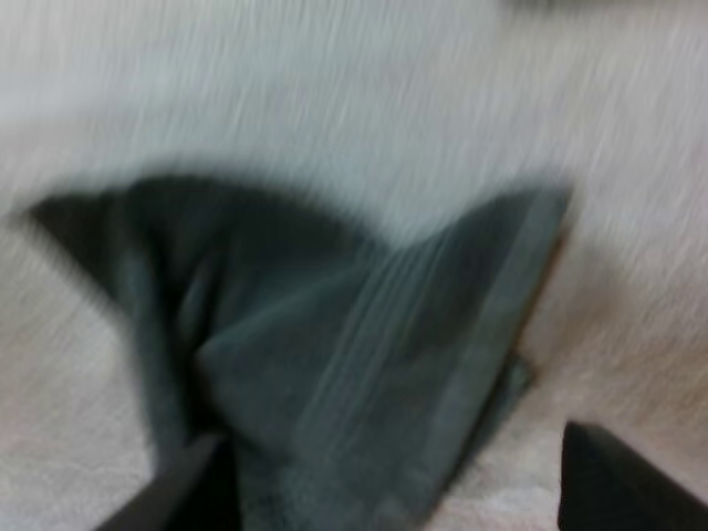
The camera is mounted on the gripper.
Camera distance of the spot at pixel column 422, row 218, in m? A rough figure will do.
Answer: about 0.30m
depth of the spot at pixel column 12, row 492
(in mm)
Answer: about 386mm
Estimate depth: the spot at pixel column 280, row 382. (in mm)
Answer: about 310mm
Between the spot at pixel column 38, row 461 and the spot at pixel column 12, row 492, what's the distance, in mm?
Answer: about 26mm
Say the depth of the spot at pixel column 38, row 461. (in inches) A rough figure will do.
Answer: about 15in
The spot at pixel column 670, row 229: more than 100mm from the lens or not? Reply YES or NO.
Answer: YES
